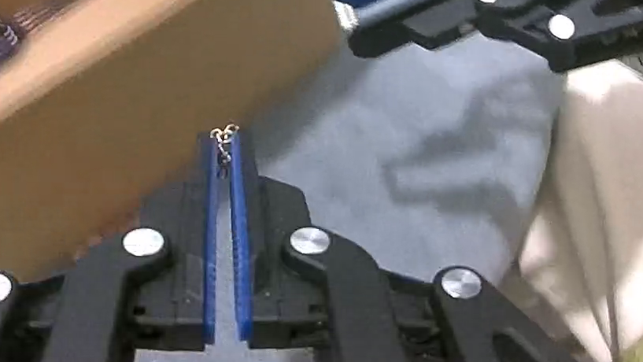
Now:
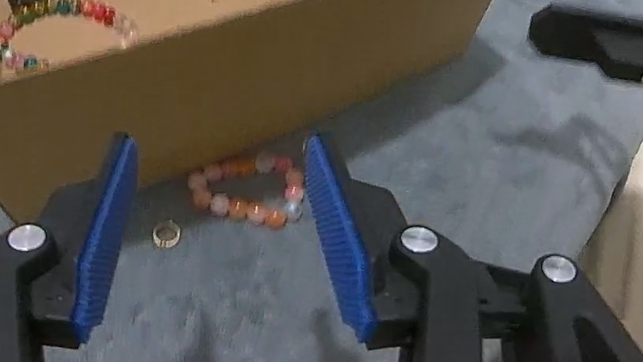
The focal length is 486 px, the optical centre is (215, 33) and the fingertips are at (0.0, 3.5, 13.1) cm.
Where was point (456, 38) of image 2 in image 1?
[320, 33]
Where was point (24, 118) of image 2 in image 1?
out of view
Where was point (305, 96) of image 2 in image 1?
[177, 137]
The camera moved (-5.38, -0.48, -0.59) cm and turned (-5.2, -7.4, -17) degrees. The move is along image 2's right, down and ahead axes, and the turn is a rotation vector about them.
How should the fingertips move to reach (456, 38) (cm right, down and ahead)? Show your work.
Same point in image 1: (320, 33)
Lens distortion: too large to triangulate
Depth by eye ≈ 27.2 cm
Right of the camera ≈ 14.8 cm
Down from the camera ≈ 0.3 cm
From the fingertips = (right, down, depth) - fingertips = (14.8, 0.3, 27.2) - (0.0, 3.5, 13.1) = (14.8, -3.2, 14.1) cm
Is that point where the fingertips would close? no
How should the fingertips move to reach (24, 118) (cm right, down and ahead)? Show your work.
Same point in image 1: out of view, so can't triangulate
Depth by eye ≈ 16.0 cm
Right of the camera ≈ -6.7 cm
Down from the camera ≈ 3.0 cm
From the fingertips = (right, down, depth) - fingertips = (-6.7, 3.0, 16.0) - (0.0, 3.5, 13.1) = (-6.7, -0.5, 2.9) cm
Is that point where the fingertips would close? no
